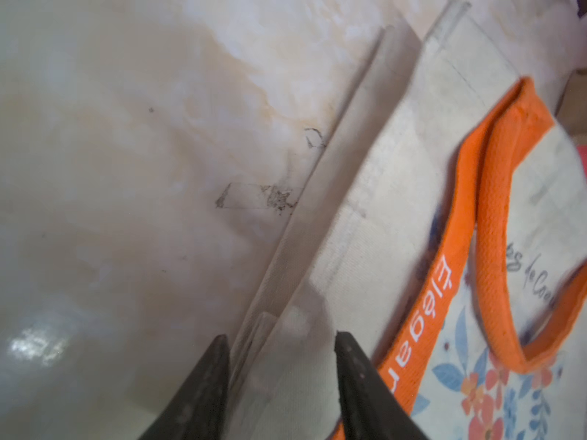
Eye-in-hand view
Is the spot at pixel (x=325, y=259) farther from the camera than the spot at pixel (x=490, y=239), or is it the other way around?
The spot at pixel (x=490, y=239).
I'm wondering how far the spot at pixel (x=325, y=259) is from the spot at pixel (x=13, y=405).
Approximately 12.1 cm.
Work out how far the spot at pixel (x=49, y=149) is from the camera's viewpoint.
Approximately 8.5 cm.
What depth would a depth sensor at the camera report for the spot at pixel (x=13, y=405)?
Approximately 7.9 cm.
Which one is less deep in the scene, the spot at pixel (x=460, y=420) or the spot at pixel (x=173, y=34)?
The spot at pixel (x=173, y=34).
